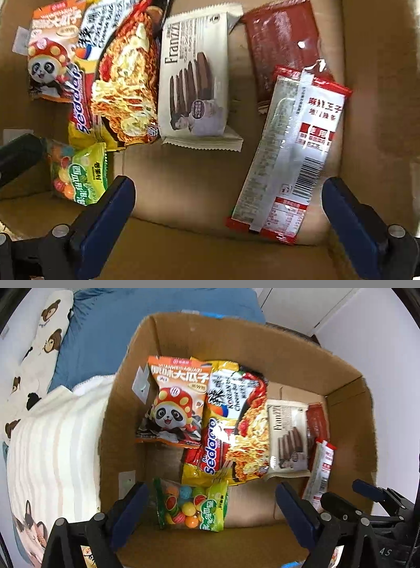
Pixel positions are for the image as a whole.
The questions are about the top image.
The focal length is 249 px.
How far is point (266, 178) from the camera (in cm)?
18.3
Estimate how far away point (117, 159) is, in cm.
22.7
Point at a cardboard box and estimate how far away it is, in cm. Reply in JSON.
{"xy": [383, 62], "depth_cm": 12.3}
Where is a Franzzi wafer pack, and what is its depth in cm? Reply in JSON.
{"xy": [197, 78], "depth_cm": 18.4}
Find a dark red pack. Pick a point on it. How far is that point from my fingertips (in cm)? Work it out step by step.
Where the fingertips would meet: at (229, 176), depth: about 12.9 cm
Dark red pack: at (282, 38), depth: about 18.8 cm
Forward = object depth - fingertip depth = 18.8 - 12.9 = 5.9 cm
Right of the fingertips: about 4.2 cm
Down from the fingertips: about -9.2 cm
Total distance = sqrt(forward^2 + right^2 + down^2) = sqrt(5.9^2 + 4.2^2 + (-9.2)^2) = 11.7 cm
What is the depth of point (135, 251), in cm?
15.7
